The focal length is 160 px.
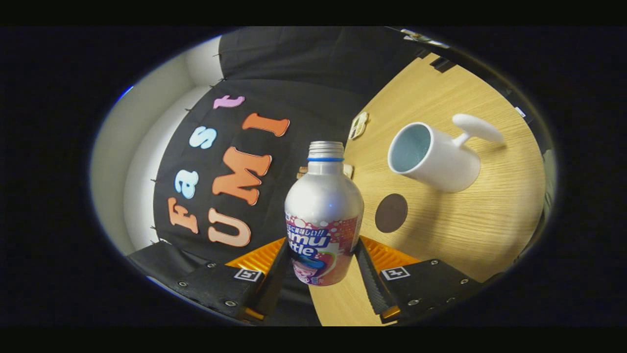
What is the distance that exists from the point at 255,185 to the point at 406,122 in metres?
0.735

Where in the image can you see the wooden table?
(465, 230)

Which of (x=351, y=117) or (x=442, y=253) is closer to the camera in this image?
(x=442, y=253)

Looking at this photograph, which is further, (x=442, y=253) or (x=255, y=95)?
(x=255, y=95)

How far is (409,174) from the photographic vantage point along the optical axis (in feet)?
0.436

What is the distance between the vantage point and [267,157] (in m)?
0.786

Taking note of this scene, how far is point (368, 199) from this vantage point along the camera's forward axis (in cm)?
35.9

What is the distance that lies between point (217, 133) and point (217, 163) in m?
0.195

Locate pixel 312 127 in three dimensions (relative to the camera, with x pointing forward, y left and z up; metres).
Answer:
(0.793, 0.022, 0.334)

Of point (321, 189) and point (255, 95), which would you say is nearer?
point (321, 189)

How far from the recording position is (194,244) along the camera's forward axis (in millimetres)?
730

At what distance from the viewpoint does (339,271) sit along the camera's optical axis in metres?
0.119

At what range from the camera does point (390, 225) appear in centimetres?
24.7

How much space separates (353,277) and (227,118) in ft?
3.259

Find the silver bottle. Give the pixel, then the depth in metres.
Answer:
(323, 215), 0.099 metres

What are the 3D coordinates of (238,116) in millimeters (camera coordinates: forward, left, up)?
(749, 439, 426)

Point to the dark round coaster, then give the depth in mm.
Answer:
(391, 213), 255 mm

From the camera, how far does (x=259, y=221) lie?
79.6 centimetres

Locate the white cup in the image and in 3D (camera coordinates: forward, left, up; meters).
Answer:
(434, 156), at (0.109, -0.100, 0.026)

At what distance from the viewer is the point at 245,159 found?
77.2cm

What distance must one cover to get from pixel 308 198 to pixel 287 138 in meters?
0.751
